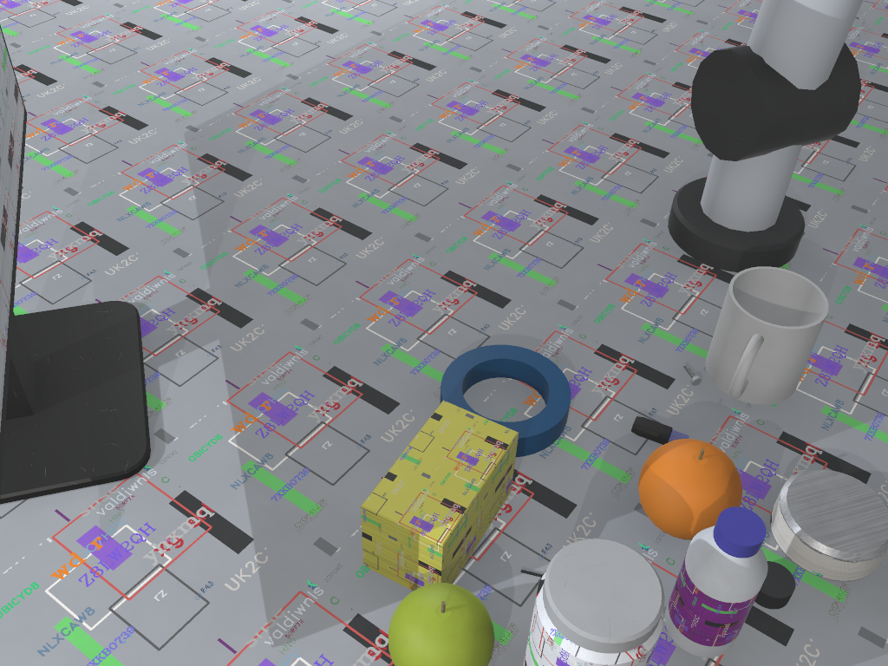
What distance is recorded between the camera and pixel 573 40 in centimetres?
136.4

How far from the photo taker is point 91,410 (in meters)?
0.78

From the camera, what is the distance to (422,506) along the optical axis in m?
0.64

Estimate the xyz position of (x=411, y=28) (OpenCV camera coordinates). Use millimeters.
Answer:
(-49, -456, 1376)

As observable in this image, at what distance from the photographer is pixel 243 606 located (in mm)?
657

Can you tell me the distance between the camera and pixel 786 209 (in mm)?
991

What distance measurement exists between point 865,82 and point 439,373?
0.85m

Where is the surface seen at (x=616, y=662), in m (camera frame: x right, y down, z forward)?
(0.096, 0.184, 0.512)

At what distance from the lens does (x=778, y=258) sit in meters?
0.95

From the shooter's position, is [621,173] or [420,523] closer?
[420,523]

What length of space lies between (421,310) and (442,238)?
0.12 metres

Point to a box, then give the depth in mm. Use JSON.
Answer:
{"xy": [438, 498], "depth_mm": 642}

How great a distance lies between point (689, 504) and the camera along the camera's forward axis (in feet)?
2.19

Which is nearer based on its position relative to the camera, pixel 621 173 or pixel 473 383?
pixel 473 383

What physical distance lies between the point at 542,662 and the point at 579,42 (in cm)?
103.4

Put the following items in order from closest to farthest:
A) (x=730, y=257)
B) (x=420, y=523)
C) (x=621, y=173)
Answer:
1. (x=420, y=523)
2. (x=730, y=257)
3. (x=621, y=173)

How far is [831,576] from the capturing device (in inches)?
26.86

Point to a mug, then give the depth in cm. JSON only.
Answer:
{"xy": [762, 340], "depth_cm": 77.0}

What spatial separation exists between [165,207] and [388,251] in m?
0.26
